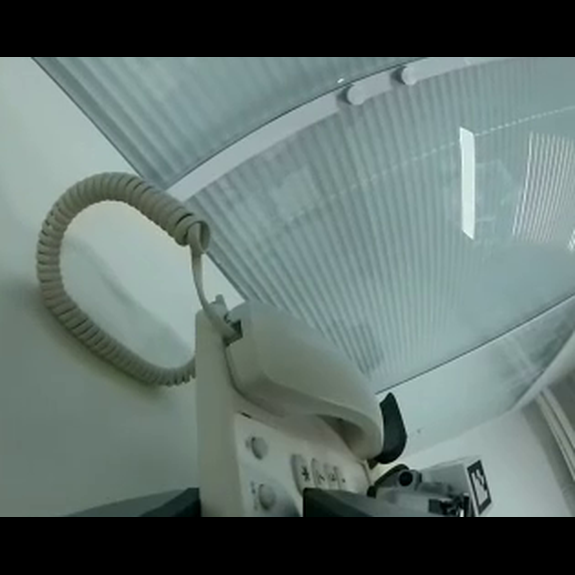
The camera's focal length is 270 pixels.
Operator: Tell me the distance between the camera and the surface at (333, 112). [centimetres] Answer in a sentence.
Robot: The distance from the camera to the surface at (333, 112) comes out to 41.1 cm.
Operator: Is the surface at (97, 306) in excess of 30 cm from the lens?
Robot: No
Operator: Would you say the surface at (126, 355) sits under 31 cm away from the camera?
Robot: Yes
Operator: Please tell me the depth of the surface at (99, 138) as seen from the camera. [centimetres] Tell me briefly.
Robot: The surface at (99, 138) sits 29.5 cm from the camera.
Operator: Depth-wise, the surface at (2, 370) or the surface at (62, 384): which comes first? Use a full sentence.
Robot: Of the surface at (2, 370) and the surface at (62, 384), the lower depth value goes to the surface at (2, 370).
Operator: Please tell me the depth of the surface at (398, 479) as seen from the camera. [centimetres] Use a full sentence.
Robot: The surface at (398, 479) has a depth from the camera of 24.7 cm.
